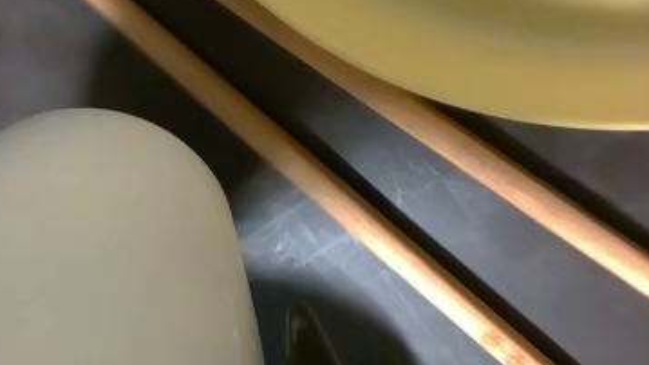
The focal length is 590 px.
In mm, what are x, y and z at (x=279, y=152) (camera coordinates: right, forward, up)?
(-10, 132, 7)

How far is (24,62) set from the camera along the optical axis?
134 mm

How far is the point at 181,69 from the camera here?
0.127 meters

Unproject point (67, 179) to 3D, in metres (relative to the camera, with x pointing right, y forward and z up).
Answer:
(-0.039, 0.086, 0.000)

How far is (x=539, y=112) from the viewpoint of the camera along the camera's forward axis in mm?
106

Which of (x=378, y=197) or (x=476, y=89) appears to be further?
(x=378, y=197)

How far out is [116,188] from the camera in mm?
88

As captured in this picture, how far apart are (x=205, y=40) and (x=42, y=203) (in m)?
0.061

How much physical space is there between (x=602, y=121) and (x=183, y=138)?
3.40 inches

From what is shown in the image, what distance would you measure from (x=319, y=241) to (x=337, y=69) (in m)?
0.042

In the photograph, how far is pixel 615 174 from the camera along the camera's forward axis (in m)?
0.126

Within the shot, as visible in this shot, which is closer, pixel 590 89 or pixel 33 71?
pixel 590 89

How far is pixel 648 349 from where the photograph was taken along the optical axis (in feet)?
0.458

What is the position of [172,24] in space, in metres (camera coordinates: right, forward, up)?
(-0.034, 0.126, 0.035)

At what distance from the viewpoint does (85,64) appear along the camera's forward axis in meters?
0.132

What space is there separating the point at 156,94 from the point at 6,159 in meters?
0.048

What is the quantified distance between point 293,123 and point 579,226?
63 millimetres

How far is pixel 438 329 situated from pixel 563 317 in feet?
0.090

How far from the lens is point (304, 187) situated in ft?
0.441

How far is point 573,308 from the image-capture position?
0.138 meters
